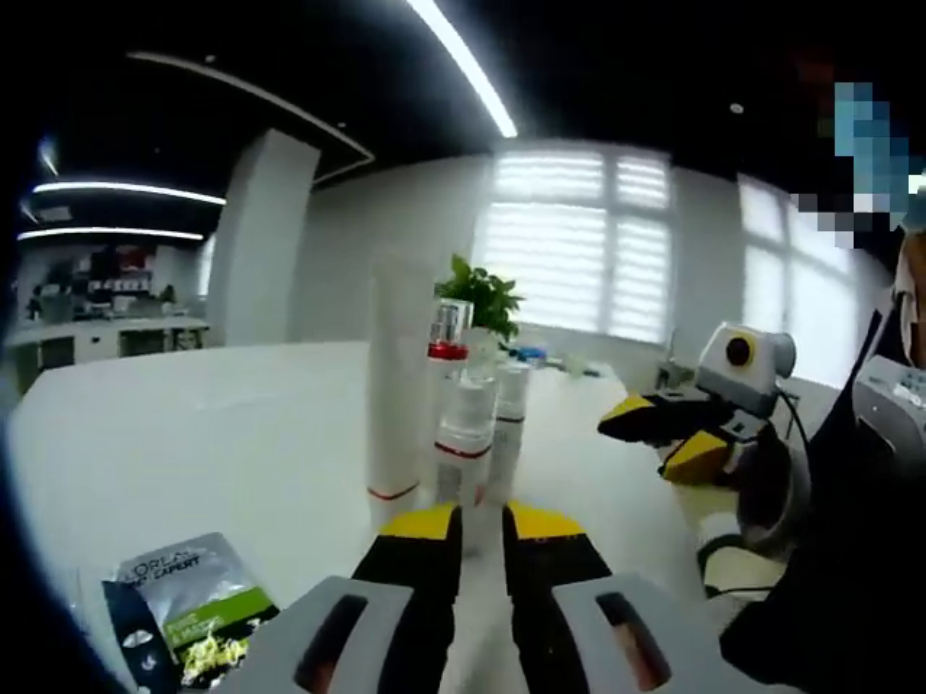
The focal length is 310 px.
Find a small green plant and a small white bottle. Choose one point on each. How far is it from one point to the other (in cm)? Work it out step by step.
Small green plant: pixel (489, 295), depth ≈ 107.7 cm
Small white bottle: pixel (512, 375), depth ≈ 22.9 cm
Difference across the image ≈ 25.9 cm
Depth difference = 107.7 − 22.9 = 84.8 cm
Straight-line distance = √(difference across the image² + depth difference²) = √(25.9² + 84.8²) = 88.7 cm
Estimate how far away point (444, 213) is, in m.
2.700
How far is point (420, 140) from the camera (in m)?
2.567
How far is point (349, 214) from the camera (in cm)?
307.3
